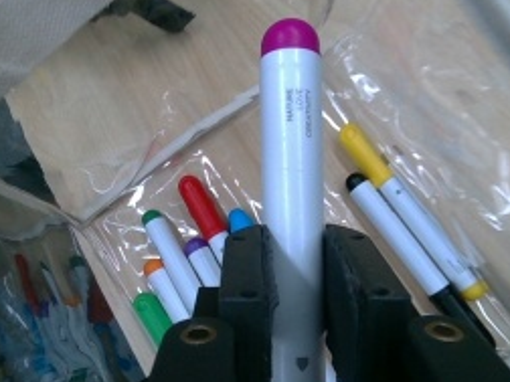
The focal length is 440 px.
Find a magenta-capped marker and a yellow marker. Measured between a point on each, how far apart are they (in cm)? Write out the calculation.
Magenta-capped marker: at (290, 33), depth ≈ 11.7 cm
Yellow marker: at (421, 225), depth ≈ 26.8 cm
Difference across the image ≈ 10.5 cm
Depth difference = 26.8 - 11.7 = 15.1 cm
Distance = √(difference across the image² + depth difference²) = √(10.5² + 15.1²) = 18.4 cm
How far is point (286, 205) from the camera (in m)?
0.112
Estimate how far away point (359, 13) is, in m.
0.316
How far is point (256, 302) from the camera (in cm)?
7.6
